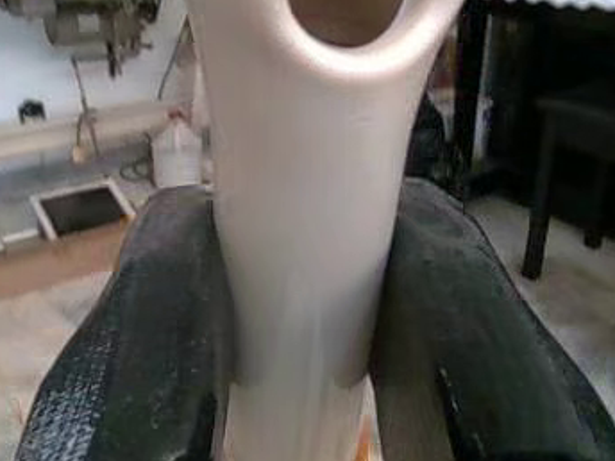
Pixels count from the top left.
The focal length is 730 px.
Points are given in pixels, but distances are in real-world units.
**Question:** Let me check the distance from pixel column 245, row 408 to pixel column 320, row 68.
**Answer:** It comes to 5.1 cm.

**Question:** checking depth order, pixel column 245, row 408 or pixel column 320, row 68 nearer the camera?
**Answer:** Closer: pixel column 320, row 68

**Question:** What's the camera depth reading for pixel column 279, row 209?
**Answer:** Approximately 7.4 cm.

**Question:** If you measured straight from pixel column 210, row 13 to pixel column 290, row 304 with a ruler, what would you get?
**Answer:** 3.4 cm

